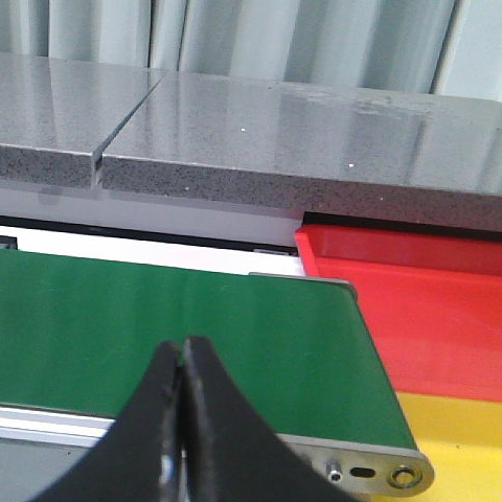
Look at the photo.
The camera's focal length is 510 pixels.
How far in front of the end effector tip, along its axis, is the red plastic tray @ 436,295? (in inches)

about 13.4 inches

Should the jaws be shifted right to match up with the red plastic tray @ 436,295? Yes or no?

yes

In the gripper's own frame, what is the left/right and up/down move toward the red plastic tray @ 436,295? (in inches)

9.6 inches to the right / 5.9 inches down

